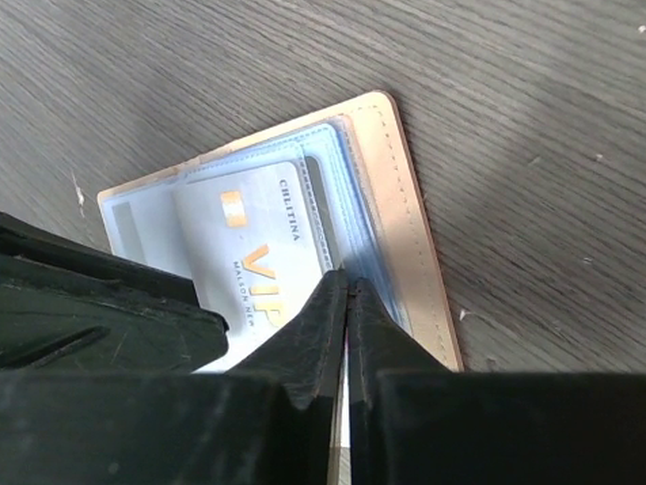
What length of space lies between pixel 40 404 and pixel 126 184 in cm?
20.3

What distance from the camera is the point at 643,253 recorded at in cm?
10.7

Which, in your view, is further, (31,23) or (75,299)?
(31,23)

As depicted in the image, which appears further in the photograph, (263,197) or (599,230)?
(263,197)

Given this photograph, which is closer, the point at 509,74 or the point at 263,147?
the point at 509,74

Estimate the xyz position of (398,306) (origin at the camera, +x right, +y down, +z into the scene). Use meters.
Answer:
(0.020, 0.017, 0.143)

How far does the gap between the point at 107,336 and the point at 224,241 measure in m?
0.05

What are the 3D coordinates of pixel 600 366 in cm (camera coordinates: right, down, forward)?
(6.4, 2.8, 11.9)

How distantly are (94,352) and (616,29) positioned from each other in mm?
154

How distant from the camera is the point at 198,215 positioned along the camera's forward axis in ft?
0.60

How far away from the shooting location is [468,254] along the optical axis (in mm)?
133

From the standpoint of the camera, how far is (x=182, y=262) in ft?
0.65

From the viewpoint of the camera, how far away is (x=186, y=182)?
185 mm

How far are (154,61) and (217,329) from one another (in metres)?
0.10

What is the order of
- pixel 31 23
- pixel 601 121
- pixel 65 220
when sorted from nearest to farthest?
pixel 601 121, pixel 31 23, pixel 65 220

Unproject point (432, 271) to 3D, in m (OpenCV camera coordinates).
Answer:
(0.029, 0.008, 0.139)

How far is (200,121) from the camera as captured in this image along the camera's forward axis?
0.617ft

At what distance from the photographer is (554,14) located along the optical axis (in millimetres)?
106

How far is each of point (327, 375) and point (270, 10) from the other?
0.12 metres

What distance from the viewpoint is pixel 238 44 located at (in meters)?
0.17

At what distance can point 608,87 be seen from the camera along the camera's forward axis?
0.338 feet

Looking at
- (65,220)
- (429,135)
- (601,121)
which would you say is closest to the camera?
(601,121)
